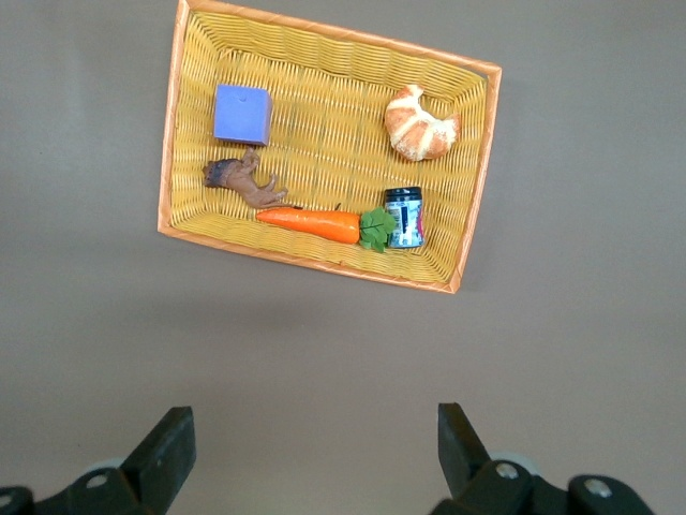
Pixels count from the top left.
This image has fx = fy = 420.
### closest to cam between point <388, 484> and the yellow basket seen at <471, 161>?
The yellow basket seen at <471, 161> is nearer.

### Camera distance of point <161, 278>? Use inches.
I'd say 23.2 in.

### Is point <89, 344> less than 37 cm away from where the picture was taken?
No

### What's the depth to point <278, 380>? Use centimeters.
61.5 cm or so.

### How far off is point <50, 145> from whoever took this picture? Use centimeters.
It's about 56.0 cm away.

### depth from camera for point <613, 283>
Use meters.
I'd estimate 0.604 m.

